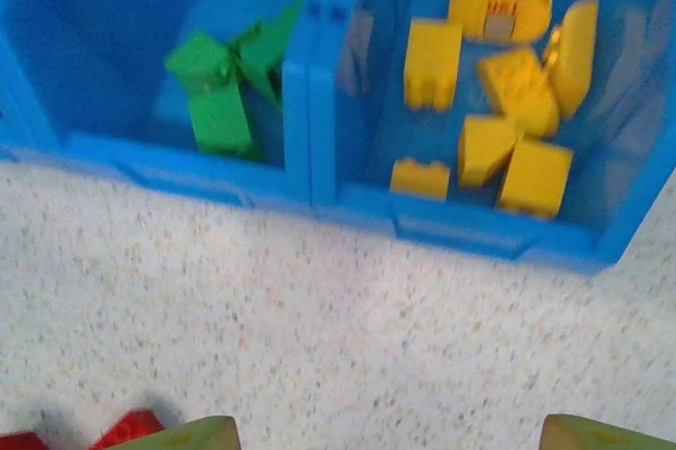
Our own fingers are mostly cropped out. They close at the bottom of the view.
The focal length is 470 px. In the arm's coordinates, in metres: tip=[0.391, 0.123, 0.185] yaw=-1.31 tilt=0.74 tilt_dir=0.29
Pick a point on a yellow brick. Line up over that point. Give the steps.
Yellow brick: at (432, 62)
Where the gripper would land: (397, 414)
Offset right in the image ≈ 0.025 m
Offset up in the image ≈ 0.200 m
Image right, in the arm's axes = (cos(yaw), sin(yaw)) = (cos(-1.31), sin(-1.31)) = (0.258, -0.966)
Image up, in the arm's axes = (-sin(yaw), cos(yaw)) = (0.966, 0.258)
Move = offset right × image right + offset up × image up = 0.025 × (0.258, -0.966) + 0.200 × (0.966, 0.258) = (0.200, 0.027) m
New position = tip + move = (0.391, 0.123) + (0.200, 0.027) = (0.591, 0.150) m
Length of the move = √(0.200² + 0.027²) = 0.202 m
Lined up already (within 0.02 m)? 0.202 ≥ 0.02, so no
